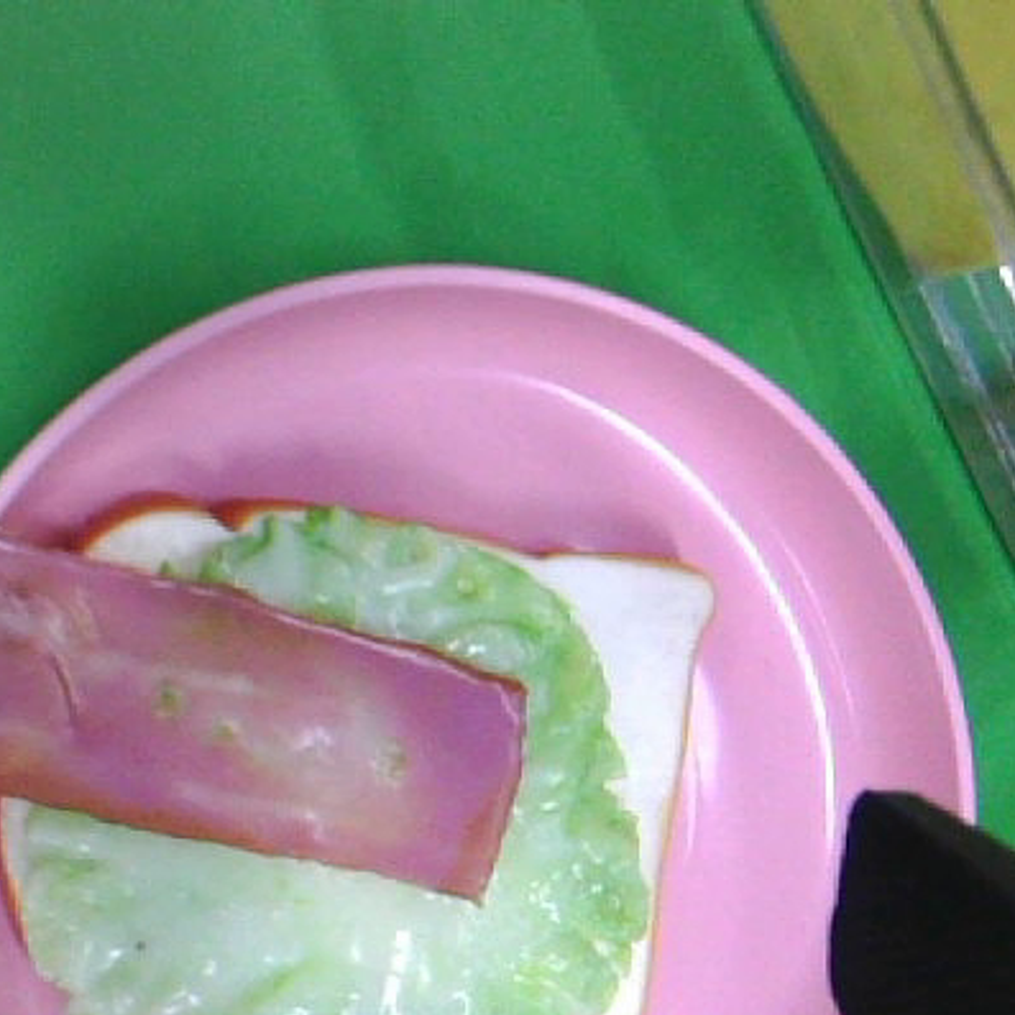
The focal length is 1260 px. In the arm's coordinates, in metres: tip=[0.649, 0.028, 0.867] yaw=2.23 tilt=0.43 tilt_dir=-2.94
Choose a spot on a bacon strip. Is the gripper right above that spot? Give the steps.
Bacon strip: at (164, 704)
Where the gripper would land: (221, 748)
Gap right in the image ≈ -0.009 m
Gap up in the image ≈ 0.007 m
Image right, in the arm's axes = (cos(yaw), sin(yaw)) = (cos(2.23), sin(2.23)) = (-0.612, 0.790)
Image up, in the arm's axes = (-sin(yaw), cos(yaw)) = (-0.790, -0.612)
Move = gap right * image right + gap up * image up = -0.009 * (-0.612, 0.790) + 0.007 * (-0.790, -0.612) = (0.000, -0.011) m
Goal = tip + move = (0.649, 0.028) + (0.000, -0.011) = (0.649, 0.017) m
Distance to move = sqrt(0.000^2 + (-0.011)^2) = 0.011 m
Lined up (within 0.02 m)? 0.011 < 0.02, so yes
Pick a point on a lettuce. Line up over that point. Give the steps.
Lettuce: at (356, 983)
Where the gripper would land: (221, 748)
Gap right in the image ≈ 0.027 m
Gap up in the image ≈ -0.044 m
Image right, in the arm's axes = (cos(yaw), sin(yaw)) = (cos(2.23), sin(2.23)) = (-0.612, 0.790)
Image up, in the arm's axes = (-sin(yaw), cos(yaw)) = (-0.790, -0.612)
Move = gap right * image right + gap up * image up = 0.027 * (-0.612, 0.790) + (-0.044) * (-0.790, -0.612) = (0.018, 0.048) m
Goal = tip + move = (0.649, 0.028) + (0.018, 0.048) = (0.667, 0.076) m
Distance to move = sqrt(0.018^2 + 0.048^2) = 0.051 m
Already lined up (within 0.02 m)? 0.051 >= 0.02, so no
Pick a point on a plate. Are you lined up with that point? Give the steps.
Plate: at (791, 538)
Where the gripper would land: (221, 748)
Gap right in the image ≈ 0.119 m
Gap up in the image ≈ 0.041 m
Image right, in the arm's axes = (cos(yaw), sin(yaw)) = (cos(2.23), sin(2.23)) = (-0.612, 0.790)
Image up, in the arm's axes = (-sin(yaw), cos(yaw)) = (-0.790, -0.612)
Move = gap right * image right + gap up * image up = 0.119 * (-0.612, 0.790) + 0.041 * (-0.790, -0.612) = (-0.105, 0.069) m
Goal = tip + move = (0.649, 0.028) + (-0.105, 0.069) = (0.544, 0.097) m
Distance to move = sqrt((-0.105)^2 + 0.069^2) = 0.126 m
Lined up (within 0.02 m)? 0.126 >= 0.02, so no
